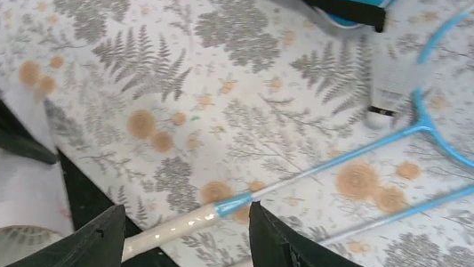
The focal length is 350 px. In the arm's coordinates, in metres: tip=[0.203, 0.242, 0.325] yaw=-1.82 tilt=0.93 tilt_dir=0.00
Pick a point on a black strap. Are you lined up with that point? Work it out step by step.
Black strap: pixel (360, 12)
Spot straight below the gripper: (265, 186)
Gap right in the picture ≈ 0.102 m
Gap up in the picture ≈ 0.181 m
Picture right, in the arm's axes = (cos(yaw), sin(yaw)) = (cos(-1.82), sin(-1.82)) = (-0.247, -0.969)
Picture up, in the arm's axes = (-sin(yaw), cos(yaw)) = (0.969, -0.247)
Move = gap right × picture right + gap up × picture up = 0.102 × (-0.247, -0.969) + 0.181 × (0.969, -0.247) = (0.150, -0.144) m
New position = tip + move = (0.203, 0.242) + (0.150, -0.144) = (0.353, 0.098) m
Length of the move = √(0.150² + (-0.144)²) = 0.208 m
Lined up (within 0.02 m)? 0.208 ≥ 0.02, so no
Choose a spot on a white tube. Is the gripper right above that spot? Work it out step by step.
White tube: pixel (202, 217)
Spot straight below the gripper: (265, 186)
Gap right in the picture ≈ -0.078 m
Gap up in the picture ≈ -0.041 m
Picture right, in the arm's axes = (cos(yaw), sin(yaw)) = (cos(-1.82), sin(-1.82)) = (-0.247, -0.969)
Picture up, in the arm's axes = (-sin(yaw), cos(yaw)) = (0.969, -0.247)
Move = gap right × picture right + gap up × picture up = -0.078 × (-0.247, -0.969) + (-0.041) × (0.969, -0.247) = (-0.020, 0.086) m
New position = tip + move = (0.203, 0.242) + (-0.020, 0.086) = (0.183, 0.328) m
Length of the move = √((-0.020)² + 0.086²) = 0.088 m
Lined up (within 0.02 m)? 0.088 ≥ 0.02, so no
